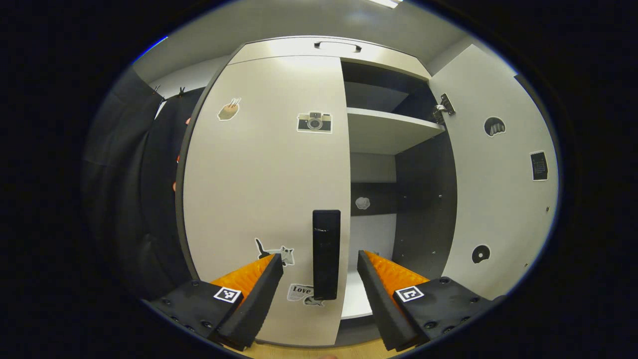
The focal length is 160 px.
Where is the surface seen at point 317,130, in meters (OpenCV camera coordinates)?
(-0.001, -0.079, 0.208)

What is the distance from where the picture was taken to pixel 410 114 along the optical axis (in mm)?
399

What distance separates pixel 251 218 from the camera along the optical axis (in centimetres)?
19.3

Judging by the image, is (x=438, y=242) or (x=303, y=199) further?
(x=438, y=242)

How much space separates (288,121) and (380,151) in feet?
1.29

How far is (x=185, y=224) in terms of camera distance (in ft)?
0.61

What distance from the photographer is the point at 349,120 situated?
286mm

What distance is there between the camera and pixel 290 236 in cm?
19.3

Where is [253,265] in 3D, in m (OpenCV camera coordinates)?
(-0.056, 0.082, 0.113)

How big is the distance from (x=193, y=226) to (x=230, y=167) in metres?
0.13

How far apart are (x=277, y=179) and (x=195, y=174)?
0.14 m

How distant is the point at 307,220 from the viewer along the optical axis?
0.20 metres

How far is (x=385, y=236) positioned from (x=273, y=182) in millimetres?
513

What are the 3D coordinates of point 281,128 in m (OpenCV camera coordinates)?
(-0.051, -0.085, 0.207)

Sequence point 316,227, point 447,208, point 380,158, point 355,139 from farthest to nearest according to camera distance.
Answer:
point 380,158 → point 355,139 → point 447,208 → point 316,227

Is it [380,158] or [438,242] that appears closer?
[438,242]

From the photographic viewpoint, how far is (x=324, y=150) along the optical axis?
0.20 m

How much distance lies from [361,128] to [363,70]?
0.642 feet

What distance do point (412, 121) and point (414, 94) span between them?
0.21 m

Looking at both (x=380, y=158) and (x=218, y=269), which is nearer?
(x=218, y=269)

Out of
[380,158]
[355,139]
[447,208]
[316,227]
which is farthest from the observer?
[380,158]

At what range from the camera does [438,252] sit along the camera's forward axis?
26.8 centimetres

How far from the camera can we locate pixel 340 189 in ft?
0.66
